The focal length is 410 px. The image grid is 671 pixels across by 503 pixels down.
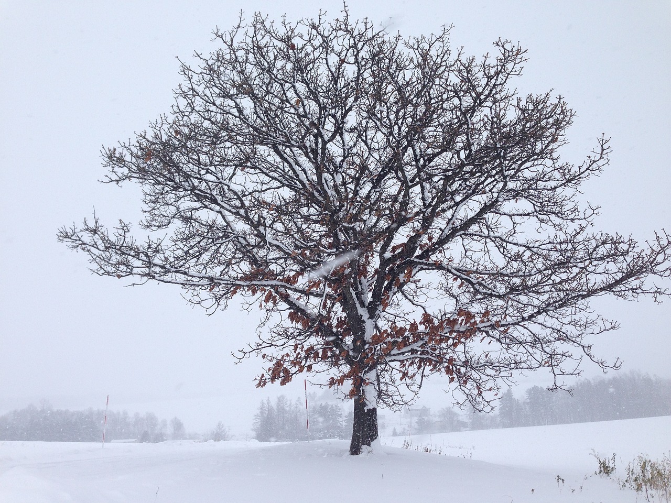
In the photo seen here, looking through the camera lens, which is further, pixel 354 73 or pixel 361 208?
pixel 354 73

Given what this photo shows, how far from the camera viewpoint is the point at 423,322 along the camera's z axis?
741 centimetres

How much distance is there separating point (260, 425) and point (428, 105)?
32903 millimetres

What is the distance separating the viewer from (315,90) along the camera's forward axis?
7.78 m

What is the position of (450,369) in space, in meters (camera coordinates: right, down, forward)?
(2.01, 2.07, 7.11)

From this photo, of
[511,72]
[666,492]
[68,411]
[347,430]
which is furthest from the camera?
[68,411]

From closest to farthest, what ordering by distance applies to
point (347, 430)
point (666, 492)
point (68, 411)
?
point (666, 492) < point (347, 430) < point (68, 411)

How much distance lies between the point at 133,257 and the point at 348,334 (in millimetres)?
4147

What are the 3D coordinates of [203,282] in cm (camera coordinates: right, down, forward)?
(-234, 54, 720)

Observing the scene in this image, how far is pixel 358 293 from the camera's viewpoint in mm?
8070

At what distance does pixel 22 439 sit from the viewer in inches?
653

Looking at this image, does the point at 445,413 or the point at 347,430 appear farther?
the point at 445,413

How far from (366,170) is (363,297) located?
2.49 m

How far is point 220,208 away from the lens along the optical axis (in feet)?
25.3

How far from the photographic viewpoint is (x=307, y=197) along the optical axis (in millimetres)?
7336

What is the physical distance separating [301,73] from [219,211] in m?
3.07

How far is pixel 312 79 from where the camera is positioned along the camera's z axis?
7848mm

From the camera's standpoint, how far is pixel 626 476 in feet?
24.7

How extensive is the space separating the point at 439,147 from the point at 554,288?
10.7ft

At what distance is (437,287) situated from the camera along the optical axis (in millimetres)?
9102

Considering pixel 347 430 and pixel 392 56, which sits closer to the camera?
pixel 392 56

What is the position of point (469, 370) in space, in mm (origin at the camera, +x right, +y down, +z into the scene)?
(2453, 2174, 7441)

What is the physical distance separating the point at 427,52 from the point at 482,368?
597cm
